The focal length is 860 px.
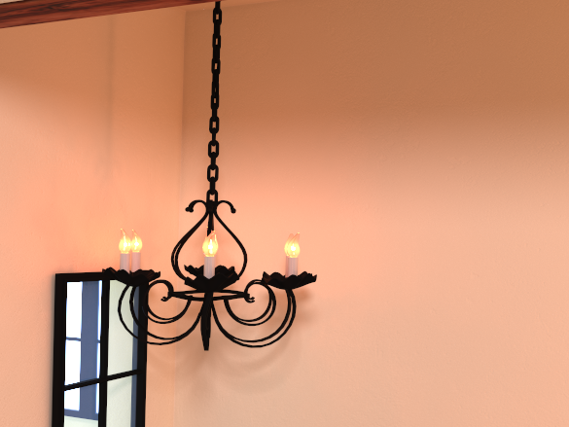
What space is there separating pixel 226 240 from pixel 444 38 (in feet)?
2.98

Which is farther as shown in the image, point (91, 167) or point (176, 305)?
point (176, 305)

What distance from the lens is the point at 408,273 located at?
2564mm

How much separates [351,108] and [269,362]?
32.7 inches

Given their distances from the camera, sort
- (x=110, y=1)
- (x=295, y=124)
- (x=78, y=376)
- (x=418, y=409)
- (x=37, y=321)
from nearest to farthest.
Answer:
(x=110, y=1) < (x=37, y=321) < (x=78, y=376) < (x=418, y=409) < (x=295, y=124)

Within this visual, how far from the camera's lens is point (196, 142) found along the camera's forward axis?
287 centimetres

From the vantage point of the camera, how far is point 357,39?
2.67 m

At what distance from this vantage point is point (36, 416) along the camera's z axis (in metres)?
2.21

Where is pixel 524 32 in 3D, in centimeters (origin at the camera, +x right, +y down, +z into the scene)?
(66, -50, 248)

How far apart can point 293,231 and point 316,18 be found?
26.1 inches

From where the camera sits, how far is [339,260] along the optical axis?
8.69 ft

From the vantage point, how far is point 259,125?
278 cm

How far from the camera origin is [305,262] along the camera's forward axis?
269 cm

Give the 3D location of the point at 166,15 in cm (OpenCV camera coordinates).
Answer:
(-38, -64, 281)

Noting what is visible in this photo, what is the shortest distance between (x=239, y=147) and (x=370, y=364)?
0.80 meters

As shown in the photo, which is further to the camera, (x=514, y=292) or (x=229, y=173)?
(x=229, y=173)

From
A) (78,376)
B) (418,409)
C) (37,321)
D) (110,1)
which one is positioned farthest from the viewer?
(418,409)

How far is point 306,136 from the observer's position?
2714 millimetres

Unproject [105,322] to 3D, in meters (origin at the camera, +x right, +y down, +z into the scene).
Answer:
(-0.52, 0.32, 2.46)

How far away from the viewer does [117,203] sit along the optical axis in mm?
2543

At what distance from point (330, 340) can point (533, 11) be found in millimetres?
1101

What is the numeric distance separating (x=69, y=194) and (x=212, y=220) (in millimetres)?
403

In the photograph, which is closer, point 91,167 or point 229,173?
point 91,167
